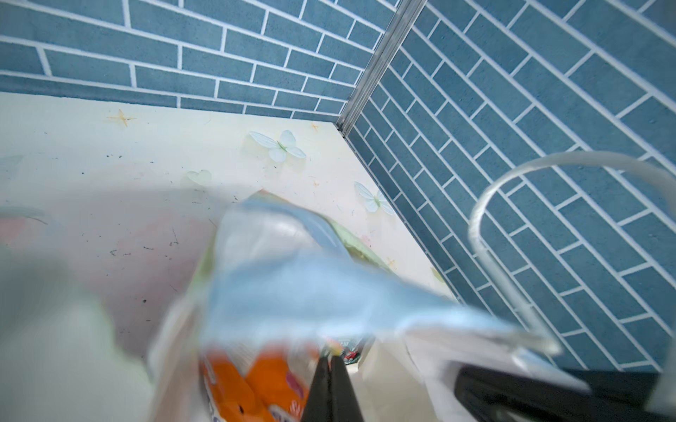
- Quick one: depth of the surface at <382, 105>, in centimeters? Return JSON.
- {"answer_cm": 59.6}
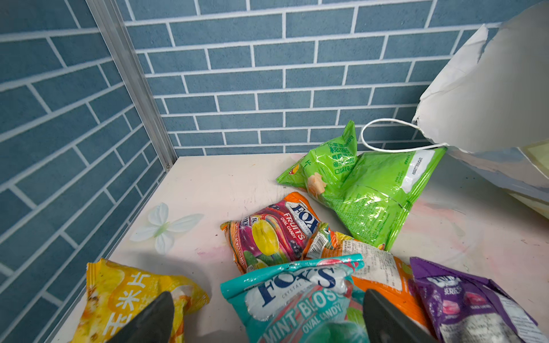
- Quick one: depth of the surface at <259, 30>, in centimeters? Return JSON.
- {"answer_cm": 35.6}
